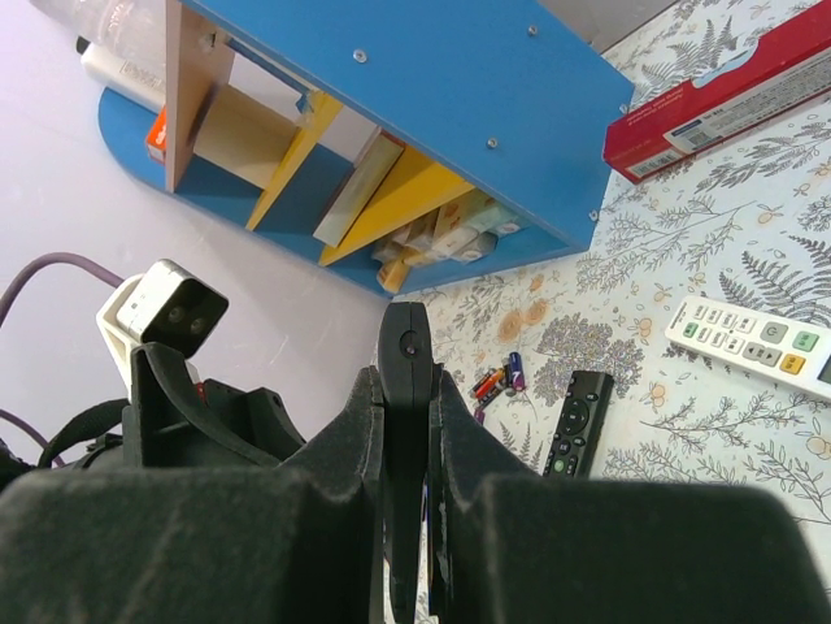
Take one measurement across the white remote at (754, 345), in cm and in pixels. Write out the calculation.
Actual span ~ 3.5 cm
Endpoints: (746, 368), (766, 313)
Span in pixels = sqrt((766 - 746)**2 + (368 - 313)**2) = 59 px
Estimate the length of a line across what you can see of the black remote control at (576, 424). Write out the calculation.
Actual span ~ 3.3 cm
Endpoints: (560, 420), (601, 432)
Span in pixels = sqrt((601 - 560)**2 + (432 - 420)**2) = 43 px
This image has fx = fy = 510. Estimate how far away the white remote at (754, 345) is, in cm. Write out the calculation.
Distance from the camera = focal length * actual span / span in pixels = 510 * 3.5 / 59 = 30.3 cm
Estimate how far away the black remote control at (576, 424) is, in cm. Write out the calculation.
Distance from the camera = focal length * actual span / span in pixels = 510 * 3.3 / 43 = 39.1 cm
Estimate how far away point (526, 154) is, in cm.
46.8
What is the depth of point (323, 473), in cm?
7.8
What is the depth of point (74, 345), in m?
0.723
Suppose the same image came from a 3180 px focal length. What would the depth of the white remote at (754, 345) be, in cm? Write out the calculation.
Distance from the camera = focal length * actual span / span in pixels = 3180 * 3.5 / 59 = 188.6 cm
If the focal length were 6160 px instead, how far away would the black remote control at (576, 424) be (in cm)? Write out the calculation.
Distance from the camera = focal length * actual span / span in pixels = 6160 * 3.3 / 43 = 472.7 cm
